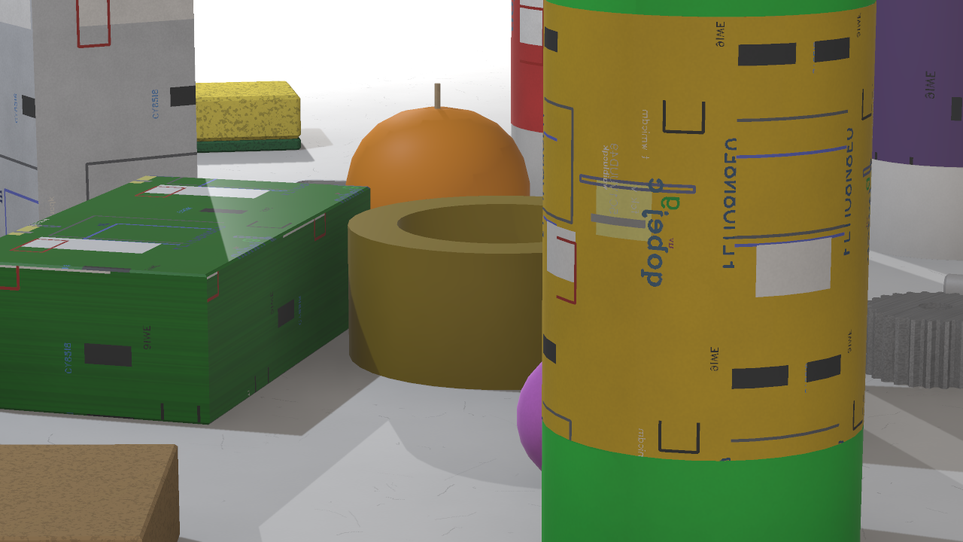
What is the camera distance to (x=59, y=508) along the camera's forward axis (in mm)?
699

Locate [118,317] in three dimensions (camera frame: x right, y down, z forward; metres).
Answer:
(-0.119, 0.015, 0.886)

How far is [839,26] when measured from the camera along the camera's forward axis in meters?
0.69

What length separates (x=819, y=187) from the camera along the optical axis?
692 mm

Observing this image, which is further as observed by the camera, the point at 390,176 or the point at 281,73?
the point at 281,73

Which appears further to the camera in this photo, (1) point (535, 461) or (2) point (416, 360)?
(2) point (416, 360)

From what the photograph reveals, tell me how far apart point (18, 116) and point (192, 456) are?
0.29 meters

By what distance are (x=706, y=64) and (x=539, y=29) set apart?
55.0cm

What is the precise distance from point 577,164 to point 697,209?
0.118ft

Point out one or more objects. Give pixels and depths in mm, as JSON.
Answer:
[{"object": "box", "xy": [172, 296], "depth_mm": 879}]

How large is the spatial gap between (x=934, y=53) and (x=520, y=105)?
0.20 metres

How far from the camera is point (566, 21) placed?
2.286 feet

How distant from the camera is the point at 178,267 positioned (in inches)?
34.86

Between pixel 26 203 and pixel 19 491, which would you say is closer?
pixel 19 491

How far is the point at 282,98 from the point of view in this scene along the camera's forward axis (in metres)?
1.42

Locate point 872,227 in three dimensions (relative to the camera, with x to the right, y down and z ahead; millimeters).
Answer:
(169, -19, 1166)

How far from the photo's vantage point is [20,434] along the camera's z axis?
874mm

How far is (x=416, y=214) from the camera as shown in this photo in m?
1.00
